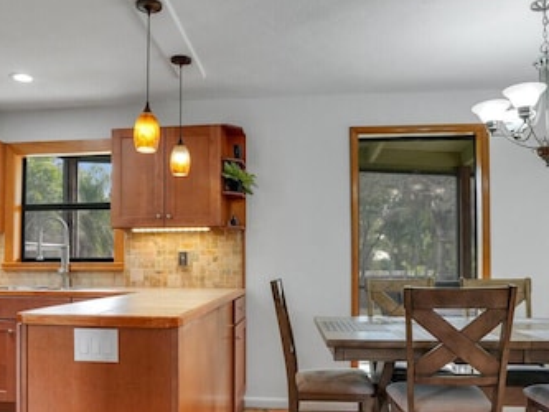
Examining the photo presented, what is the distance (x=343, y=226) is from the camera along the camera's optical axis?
3.89 m

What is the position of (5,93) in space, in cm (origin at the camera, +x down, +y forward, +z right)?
(-87, 377, -209)

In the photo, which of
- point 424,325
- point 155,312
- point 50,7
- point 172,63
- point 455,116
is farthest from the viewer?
point 455,116

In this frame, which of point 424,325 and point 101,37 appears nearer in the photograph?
point 424,325

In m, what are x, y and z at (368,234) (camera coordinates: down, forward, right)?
(0.25, 4.14, 0.76)

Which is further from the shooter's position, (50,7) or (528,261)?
(528,261)

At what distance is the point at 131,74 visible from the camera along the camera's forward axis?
3.48 m

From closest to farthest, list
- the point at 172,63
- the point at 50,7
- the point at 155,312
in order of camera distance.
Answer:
1. the point at 155,312
2. the point at 50,7
3. the point at 172,63

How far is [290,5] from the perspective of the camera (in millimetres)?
2651

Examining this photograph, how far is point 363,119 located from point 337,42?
3.34 ft

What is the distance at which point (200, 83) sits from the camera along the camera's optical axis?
3.69 meters

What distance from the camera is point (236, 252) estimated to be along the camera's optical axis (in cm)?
392

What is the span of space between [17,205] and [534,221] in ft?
13.8

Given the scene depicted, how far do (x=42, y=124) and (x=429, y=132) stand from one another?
10.5ft

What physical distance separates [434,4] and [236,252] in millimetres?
2163

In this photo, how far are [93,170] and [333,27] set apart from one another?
2.44 meters

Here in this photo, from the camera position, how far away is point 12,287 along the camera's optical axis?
3829 mm

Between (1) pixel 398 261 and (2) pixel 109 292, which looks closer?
(2) pixel 109 292

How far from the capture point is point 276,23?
284 cm

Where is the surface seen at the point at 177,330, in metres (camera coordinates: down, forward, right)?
(0.45, 1.73, -0.36)

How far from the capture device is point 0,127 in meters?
4.20

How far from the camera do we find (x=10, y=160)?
4182mm

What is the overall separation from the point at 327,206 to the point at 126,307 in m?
2.21
